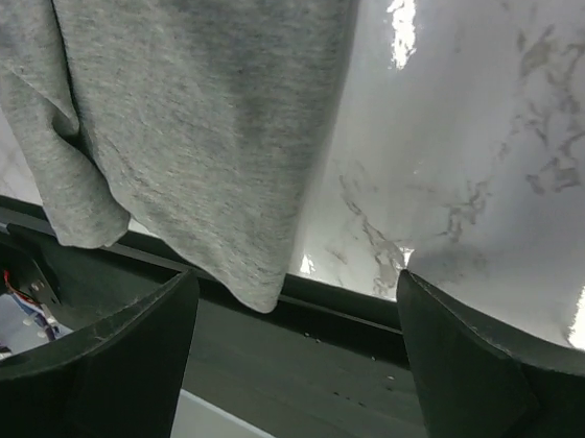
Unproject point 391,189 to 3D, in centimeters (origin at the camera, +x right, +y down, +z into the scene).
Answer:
(3.3, -1.0, 13.5)

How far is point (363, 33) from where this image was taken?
114 mm

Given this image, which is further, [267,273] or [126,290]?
[126,290]

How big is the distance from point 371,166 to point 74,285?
303 millimetres

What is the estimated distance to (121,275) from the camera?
0.930ft

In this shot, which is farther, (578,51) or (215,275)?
(215,275)

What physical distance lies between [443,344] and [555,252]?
0.156 ft

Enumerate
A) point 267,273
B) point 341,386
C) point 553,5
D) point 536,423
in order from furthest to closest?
point 341,386
point 267,273
point 553,5
point 536,423

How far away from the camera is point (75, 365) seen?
0.071 metres

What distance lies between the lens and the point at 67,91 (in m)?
0.190

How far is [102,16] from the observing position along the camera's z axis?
0.532 feet

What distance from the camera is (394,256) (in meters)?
0.148

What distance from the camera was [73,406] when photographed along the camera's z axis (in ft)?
0.224

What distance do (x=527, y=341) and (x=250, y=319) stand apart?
160 millimetres

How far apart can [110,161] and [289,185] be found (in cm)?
10.0

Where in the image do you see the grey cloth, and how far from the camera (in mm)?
(189, 110), 159 mm

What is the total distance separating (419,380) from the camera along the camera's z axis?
0.121 metres

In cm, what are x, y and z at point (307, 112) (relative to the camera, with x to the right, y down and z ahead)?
(0.5, -3.6, 13.7)
